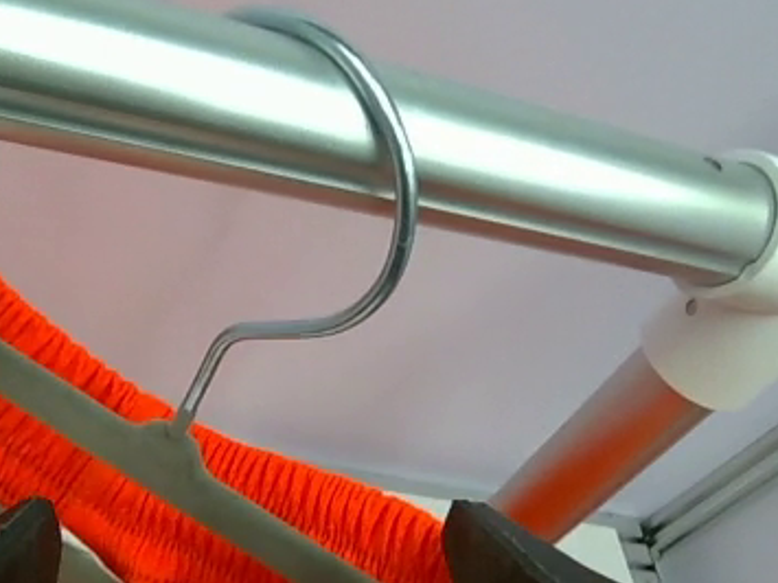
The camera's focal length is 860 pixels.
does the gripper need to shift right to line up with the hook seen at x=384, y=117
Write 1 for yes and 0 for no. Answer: 1
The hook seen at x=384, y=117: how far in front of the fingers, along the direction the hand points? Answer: 23 mm or so.
